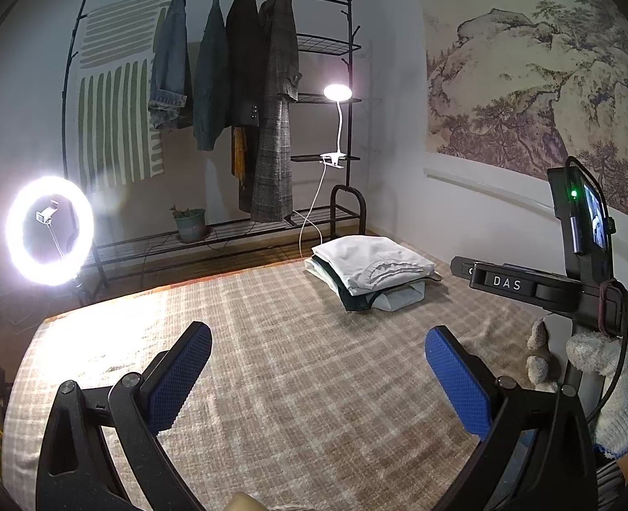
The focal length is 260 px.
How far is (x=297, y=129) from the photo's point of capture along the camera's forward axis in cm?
141.9

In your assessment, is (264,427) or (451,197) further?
(451,197)

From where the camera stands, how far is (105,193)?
1065 millimetres

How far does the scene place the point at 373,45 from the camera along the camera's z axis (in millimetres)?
1254

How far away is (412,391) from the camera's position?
1.007ft

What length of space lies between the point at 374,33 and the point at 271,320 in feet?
5.877

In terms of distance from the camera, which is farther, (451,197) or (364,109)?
(364,109)

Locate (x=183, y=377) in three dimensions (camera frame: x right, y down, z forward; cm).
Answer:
(-4.8, 4.4, 7.9)

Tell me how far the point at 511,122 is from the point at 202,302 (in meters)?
1.189

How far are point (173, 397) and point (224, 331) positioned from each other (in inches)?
15.30

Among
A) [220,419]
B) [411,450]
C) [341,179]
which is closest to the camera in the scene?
[411,450]

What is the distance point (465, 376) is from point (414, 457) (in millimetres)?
249

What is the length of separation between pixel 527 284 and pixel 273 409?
1.007 ft

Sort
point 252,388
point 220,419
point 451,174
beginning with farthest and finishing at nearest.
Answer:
point 451,174 → point 252,388 → point 220,419

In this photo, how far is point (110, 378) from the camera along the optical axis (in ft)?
0.969

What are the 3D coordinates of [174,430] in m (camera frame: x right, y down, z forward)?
(-0.175, 0.218, 0.237)

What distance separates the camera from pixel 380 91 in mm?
1348

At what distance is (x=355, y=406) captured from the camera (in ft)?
0.976

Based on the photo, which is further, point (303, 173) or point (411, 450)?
point (303, 173)

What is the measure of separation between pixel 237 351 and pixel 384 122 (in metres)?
1.509

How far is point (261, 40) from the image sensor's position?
0.697m

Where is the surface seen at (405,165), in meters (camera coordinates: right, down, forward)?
(0.514, -0.506, 1.345)

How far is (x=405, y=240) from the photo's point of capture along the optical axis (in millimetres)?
1474
